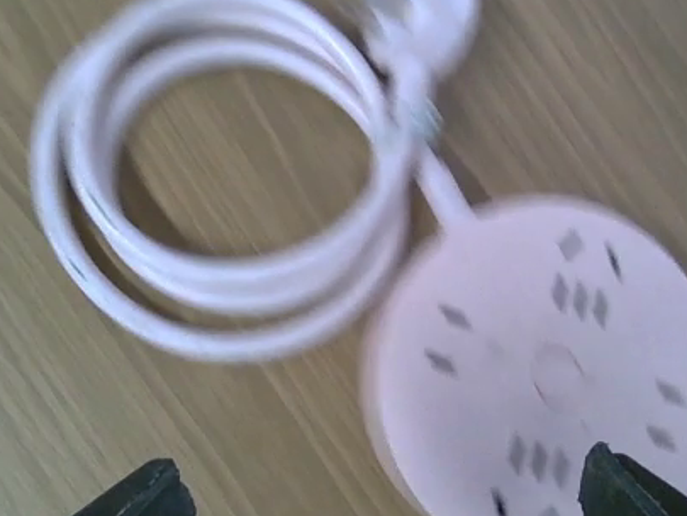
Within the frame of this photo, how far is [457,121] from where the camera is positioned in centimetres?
21.6

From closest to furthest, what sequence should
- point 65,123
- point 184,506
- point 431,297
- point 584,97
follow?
point 184,506
point 431,297
point 65,123
point 584,97

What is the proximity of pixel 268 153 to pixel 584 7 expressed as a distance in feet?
0.408

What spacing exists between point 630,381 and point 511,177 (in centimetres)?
7.5

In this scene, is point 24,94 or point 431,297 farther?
point 24,94

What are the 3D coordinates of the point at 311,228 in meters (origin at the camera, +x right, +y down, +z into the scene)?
(-0.010, -0.009, 0.204)

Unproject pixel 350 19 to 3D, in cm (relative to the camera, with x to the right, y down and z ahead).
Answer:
(0.2, -7.8, 21.8)

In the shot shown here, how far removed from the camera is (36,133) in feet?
0.648

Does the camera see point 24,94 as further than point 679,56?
No

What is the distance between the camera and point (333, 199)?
20.6 cm

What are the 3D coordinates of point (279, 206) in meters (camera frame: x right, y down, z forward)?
(-0.019, -0.016, 0.204)

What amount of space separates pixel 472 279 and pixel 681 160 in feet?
0.340

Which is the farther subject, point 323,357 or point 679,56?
point 679,56

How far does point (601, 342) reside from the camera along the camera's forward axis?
179mm

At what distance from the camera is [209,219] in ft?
0.657

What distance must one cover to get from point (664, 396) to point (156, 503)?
150 millimetres

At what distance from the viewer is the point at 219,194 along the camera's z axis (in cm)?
20.2

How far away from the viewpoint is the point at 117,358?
0.190 m

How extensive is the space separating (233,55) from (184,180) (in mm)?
42

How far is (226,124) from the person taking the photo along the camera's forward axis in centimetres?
20.6

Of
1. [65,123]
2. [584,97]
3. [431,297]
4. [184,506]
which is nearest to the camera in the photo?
[184,506]

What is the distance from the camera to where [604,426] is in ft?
0.570

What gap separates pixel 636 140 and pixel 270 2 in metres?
0.130
